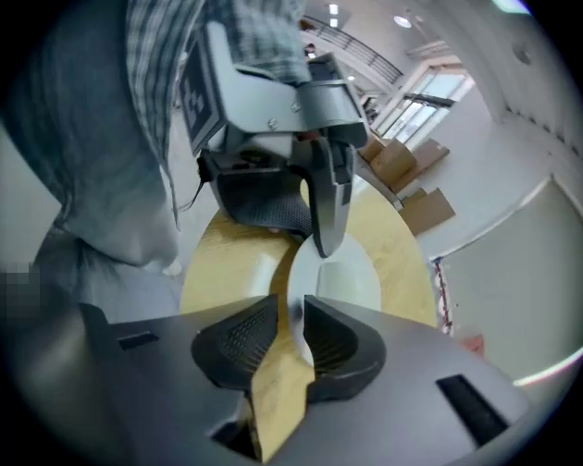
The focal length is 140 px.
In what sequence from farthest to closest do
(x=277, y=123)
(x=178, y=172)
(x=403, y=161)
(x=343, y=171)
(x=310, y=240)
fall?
(x=403, y=161), (x=178, y=172), (x=310, y=240), (x=343, y=171), (x=277, y=123)

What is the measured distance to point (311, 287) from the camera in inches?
5.28

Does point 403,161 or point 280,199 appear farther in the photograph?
point 403,161

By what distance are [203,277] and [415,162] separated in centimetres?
298.6

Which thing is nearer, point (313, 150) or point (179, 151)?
point (313, 150)

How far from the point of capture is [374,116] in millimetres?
4106

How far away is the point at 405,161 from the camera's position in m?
1.795

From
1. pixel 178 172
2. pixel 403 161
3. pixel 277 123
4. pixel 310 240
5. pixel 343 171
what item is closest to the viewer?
pixel 277 123

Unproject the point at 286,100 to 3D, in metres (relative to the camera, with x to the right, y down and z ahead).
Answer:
(-0.004, -0.118, 0.096)

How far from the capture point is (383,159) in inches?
80.35

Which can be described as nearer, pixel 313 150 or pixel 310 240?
pixel 313 150

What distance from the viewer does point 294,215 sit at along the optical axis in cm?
13.5

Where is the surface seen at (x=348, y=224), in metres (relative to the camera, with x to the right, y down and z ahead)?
(0.091, -0.014, 0.214)

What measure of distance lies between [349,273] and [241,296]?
12.2 cm

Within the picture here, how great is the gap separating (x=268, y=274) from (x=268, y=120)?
0.132 metres

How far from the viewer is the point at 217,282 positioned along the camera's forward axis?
0.099m

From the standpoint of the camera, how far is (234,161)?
0.111 meters

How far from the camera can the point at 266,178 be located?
12.4 centimetres

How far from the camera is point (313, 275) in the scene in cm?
13.9

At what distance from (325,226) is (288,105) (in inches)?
4.50

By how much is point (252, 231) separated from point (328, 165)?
0.091 metres

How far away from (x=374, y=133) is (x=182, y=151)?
3399mm

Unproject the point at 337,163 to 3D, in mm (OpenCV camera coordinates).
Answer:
(42, -64, 117)
